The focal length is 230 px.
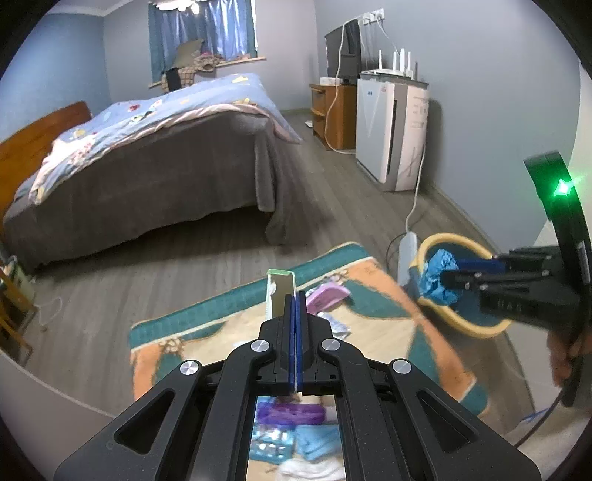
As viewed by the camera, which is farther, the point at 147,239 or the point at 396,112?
the point at 147,239

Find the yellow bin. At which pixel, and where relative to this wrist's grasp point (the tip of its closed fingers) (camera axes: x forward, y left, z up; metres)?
(455, 239), offset (0.302, -0.368, 0.046)

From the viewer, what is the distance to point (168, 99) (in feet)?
4.073

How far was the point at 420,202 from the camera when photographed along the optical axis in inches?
40.00

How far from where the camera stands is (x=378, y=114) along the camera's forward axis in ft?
2.979

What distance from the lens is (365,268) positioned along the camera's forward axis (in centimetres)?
42.8

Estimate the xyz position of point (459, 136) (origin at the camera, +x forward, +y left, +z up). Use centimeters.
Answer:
(72.7, -72.1, 47.4)

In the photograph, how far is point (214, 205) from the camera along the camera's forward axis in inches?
29.72

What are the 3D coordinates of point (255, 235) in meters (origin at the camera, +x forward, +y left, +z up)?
(0.894, 0.161, 0.035)

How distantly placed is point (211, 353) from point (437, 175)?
119.6 cm

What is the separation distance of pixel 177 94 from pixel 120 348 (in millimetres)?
1717

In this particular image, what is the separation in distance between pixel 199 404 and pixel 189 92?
177.5 cm

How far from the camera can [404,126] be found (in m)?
0.864

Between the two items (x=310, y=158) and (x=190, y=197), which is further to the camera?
(x=310, y=158)

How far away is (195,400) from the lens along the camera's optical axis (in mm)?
54

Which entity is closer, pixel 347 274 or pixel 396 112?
pixel 347 274

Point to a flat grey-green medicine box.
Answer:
(279, 292)

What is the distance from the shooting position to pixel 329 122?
1.443 metres

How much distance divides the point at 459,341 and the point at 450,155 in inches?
34.04
